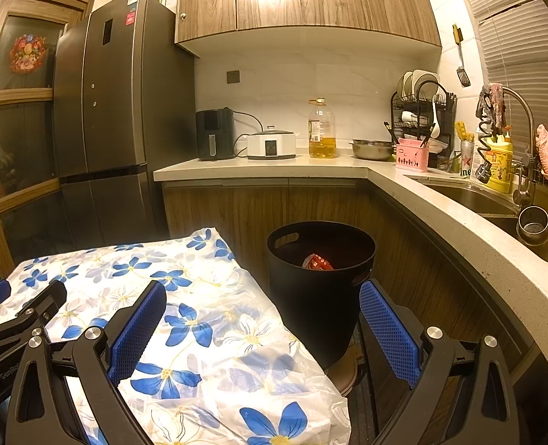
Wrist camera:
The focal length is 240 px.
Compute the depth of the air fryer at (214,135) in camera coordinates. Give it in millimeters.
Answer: 1234 millimeters
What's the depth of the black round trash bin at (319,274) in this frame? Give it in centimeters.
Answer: 37.2 centimeters
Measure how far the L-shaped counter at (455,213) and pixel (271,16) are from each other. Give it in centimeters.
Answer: 123.5 centimeters
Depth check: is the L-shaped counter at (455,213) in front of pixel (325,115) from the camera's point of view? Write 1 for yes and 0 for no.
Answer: 1
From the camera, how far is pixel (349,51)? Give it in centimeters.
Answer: 119.7 centimeters
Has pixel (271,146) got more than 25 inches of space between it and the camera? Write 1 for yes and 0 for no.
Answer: 1
